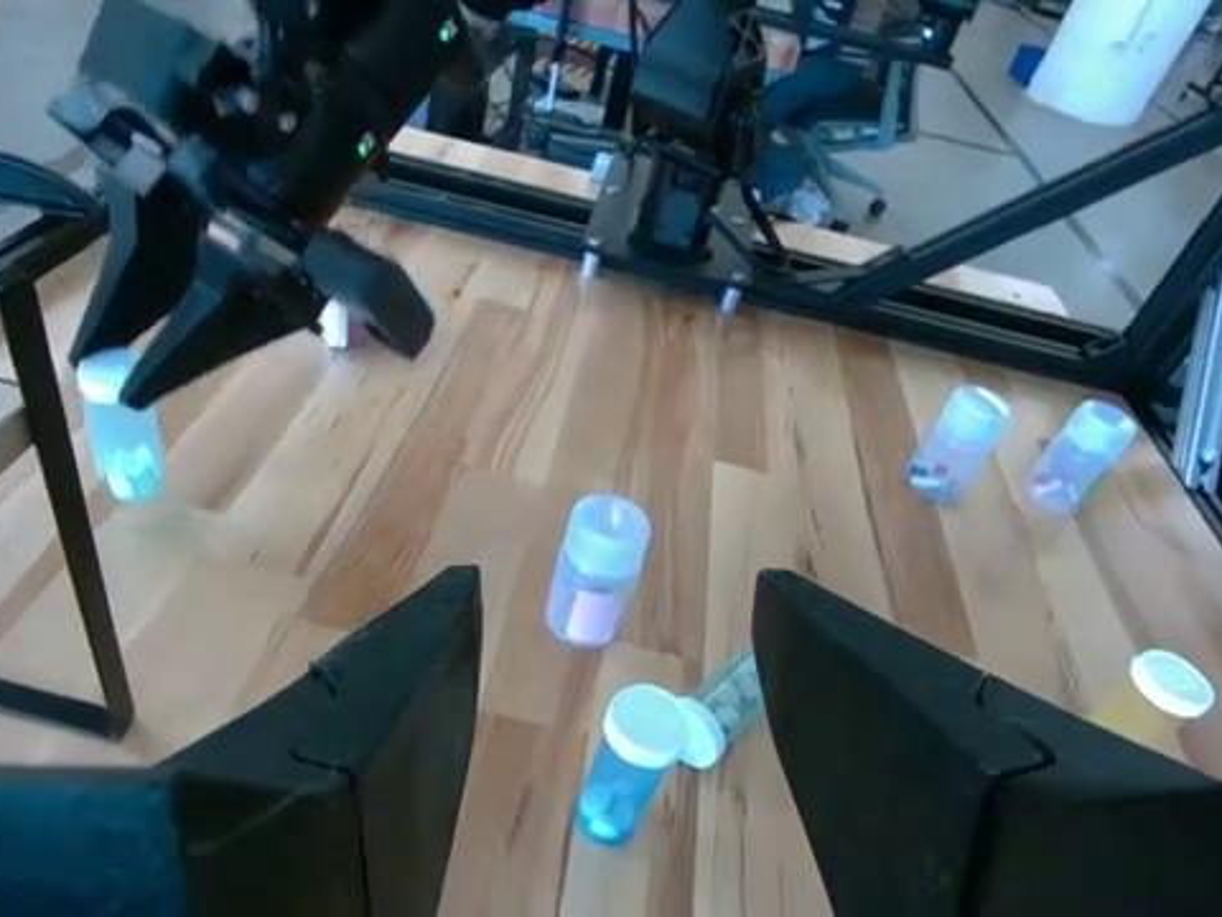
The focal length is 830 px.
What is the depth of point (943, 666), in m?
0.077
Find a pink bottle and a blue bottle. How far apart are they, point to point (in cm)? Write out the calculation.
Pink bottle: at (596, 566), depth ≈ 32.2 cm
Blue bottle: at (630, 755), depth ≈ 25.1 cm
Offset in the image plane ≈ 4.9 cm
Depth offset = 32.2 - 25.1 = 7.1 cm
Straight-line distance = √(offset in the image plane² + depth offset²) = √(4.9² + 7.1²) = 8.6 cm
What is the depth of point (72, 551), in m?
0.225
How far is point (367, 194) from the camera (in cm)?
62.8
